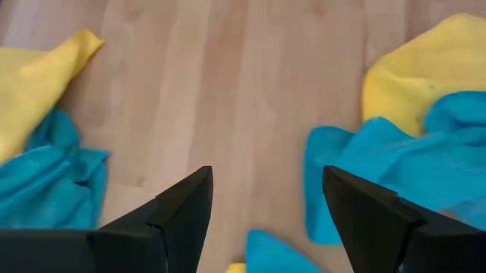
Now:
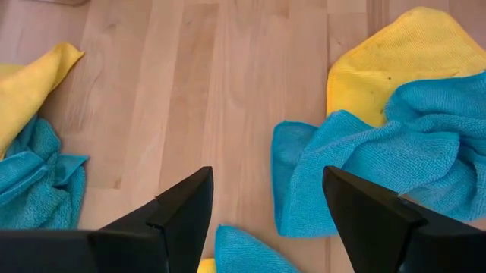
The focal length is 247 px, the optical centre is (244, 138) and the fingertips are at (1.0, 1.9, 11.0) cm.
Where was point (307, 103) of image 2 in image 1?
[342, 107]
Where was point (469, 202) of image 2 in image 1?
out of view
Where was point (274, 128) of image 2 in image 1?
[308, 132]
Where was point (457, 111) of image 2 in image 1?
out of view
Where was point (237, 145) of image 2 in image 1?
[268, 147]
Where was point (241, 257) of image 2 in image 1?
[271, 263]
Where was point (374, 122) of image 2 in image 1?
[414, 131]
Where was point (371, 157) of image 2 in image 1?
[414, 168]
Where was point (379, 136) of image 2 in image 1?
[422, 147]
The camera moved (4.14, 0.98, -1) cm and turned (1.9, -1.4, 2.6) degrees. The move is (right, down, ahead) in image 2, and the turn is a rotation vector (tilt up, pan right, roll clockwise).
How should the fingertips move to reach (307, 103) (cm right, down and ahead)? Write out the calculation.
Same point in image 1: (342, 107)
Lens distortion: small
With the camera's turn undone = (342, 107) rotated by (-1.9, 1.4, -2.6) degrees = (347, 110)
Shift in x = 347 - 307 = 40 px
Pixels from centre = 347 - 244 = 103 px
Depth = (focal length · move right - pixels from centre · move ahead) / shift = (247 · 4.14 - 103 · (-1)) / 40 = (1022.58 - (-103)) / 40 = 1125.58 / 40 = 28.1 cm
Right of the camera = (x - centre x) · depth / focal length = (307 - 244) · 28.1 / 247 = 7.2 cm
Down from the camera = (y - centre y) · depth / focal length = (103 - 138) · 28.1 / 247 = -4.0 cm
From the fingertips = (right, down, depth) - fingertips = (7.2, -4.0, 28.1) - (1.0, 1.9, 11.0) = (6.2, -5.9, 17.1) cm
If I closed now, would that point be between the fingertips? no
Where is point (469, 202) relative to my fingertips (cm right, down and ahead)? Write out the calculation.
Same point in image 1: out of view, so can't triangulate
Estimated depth ≈ 20.5 cm
Right of the camera ≈ 18.9 cm
Down from the camera ≈ 5.3 cm
From the fingertips = (right, down, depth) - fingertips = (18.9, 5.3, 20.5) - (1.0, 1.9, 11.0) = (17.9, 3.4, 9.5) cm
If I closed now, would that point be between the fingertips? no
